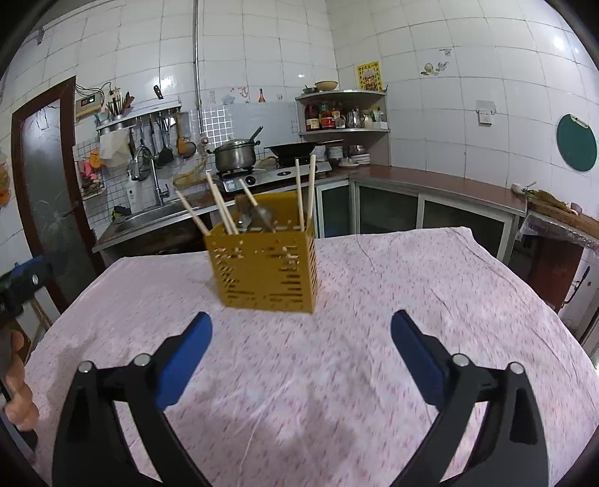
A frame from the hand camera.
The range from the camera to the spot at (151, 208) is 1193 millimeters.
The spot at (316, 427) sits 176 millimeters from the camera.
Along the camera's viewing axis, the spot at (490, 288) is 306 millimeters out.
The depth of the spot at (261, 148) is 1662 millimeters.
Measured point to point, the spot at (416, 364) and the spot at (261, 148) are 1812 millimeters apart.
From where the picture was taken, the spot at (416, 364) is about 76 millimeters away.
